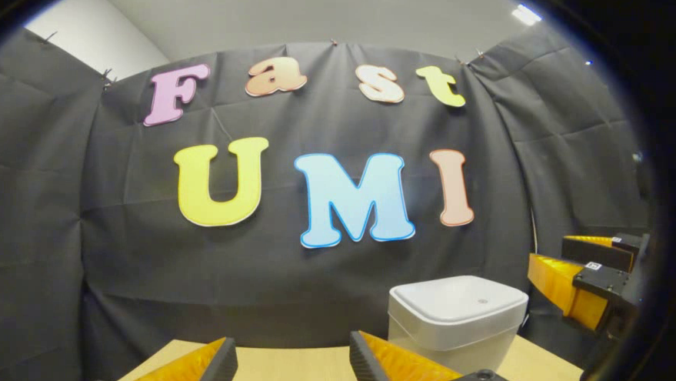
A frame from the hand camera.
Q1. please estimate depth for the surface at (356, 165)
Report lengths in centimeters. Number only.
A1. 81.0

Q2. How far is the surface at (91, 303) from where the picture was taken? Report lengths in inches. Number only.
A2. 20.5

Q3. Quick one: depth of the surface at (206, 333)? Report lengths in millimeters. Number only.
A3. 626

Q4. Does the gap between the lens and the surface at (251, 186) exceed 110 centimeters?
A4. Nope

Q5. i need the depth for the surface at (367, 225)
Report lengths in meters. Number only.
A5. 0.772

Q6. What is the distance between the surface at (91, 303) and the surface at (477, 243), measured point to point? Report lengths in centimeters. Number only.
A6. 163.6

